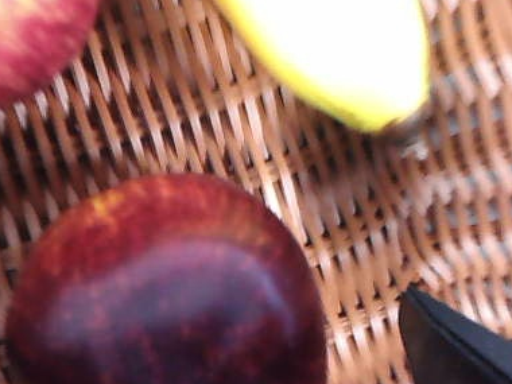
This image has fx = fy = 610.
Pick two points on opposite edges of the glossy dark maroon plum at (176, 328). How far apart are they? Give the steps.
Real size ~ 5.5 cm
Edge pixels: (6, 328), (325, 328)
Size in the image = 325 - 6 = 319 px
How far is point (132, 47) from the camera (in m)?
0.156
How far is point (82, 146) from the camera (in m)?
0.153
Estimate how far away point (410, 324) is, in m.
0.116
